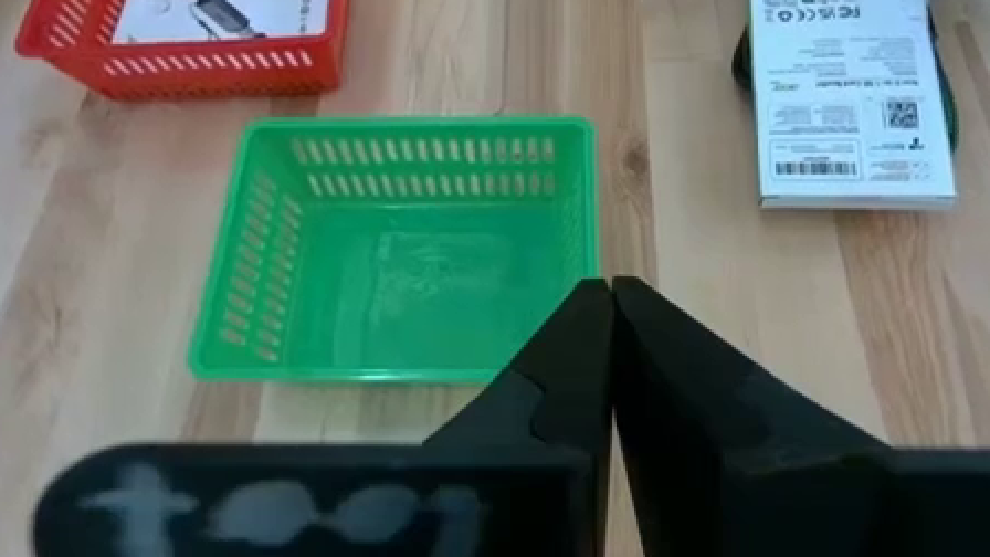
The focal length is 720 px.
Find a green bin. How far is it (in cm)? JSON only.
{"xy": [409, 235], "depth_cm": 34.4}
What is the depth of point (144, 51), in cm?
33.6
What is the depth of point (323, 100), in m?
0.385
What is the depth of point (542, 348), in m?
0.080
